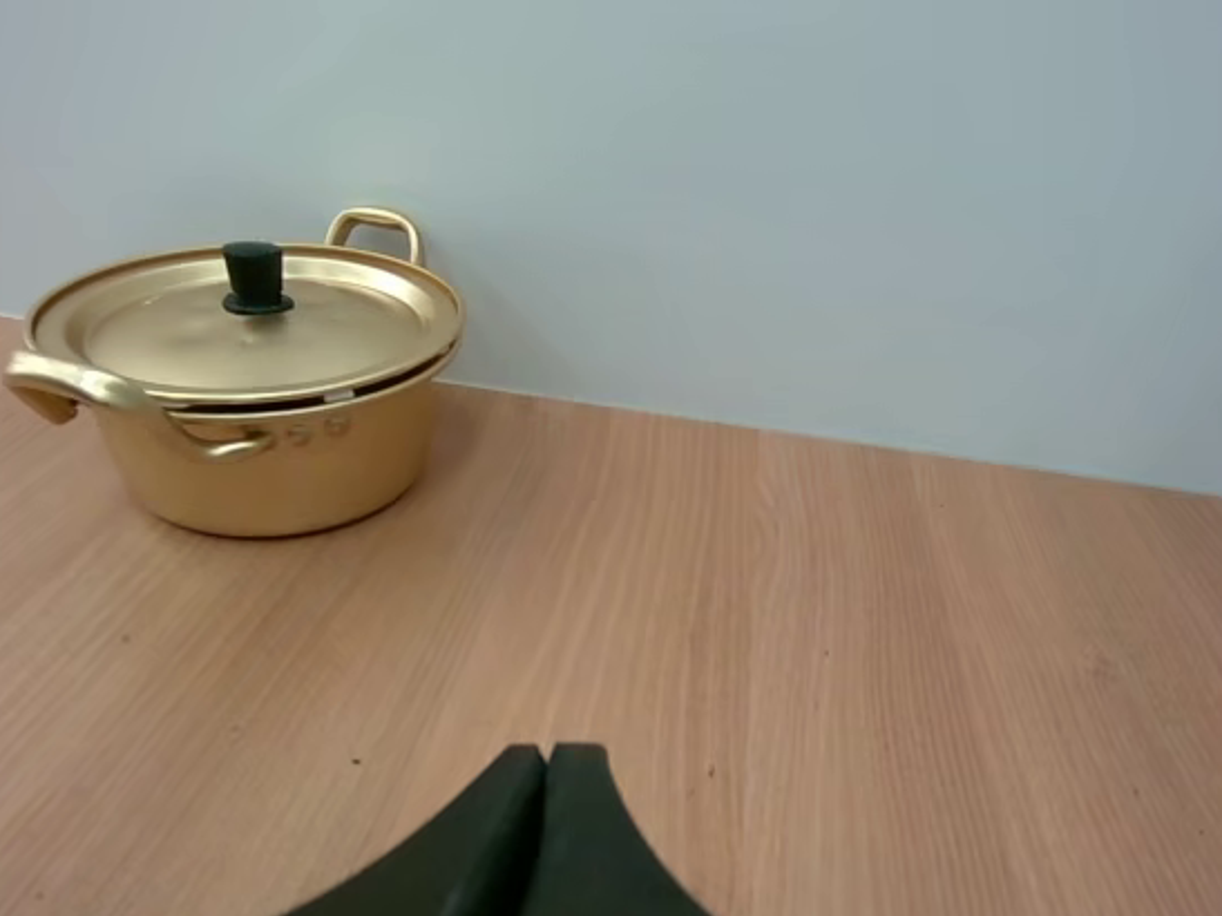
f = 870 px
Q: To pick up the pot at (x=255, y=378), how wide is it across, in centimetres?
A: ~13.8 centimetres
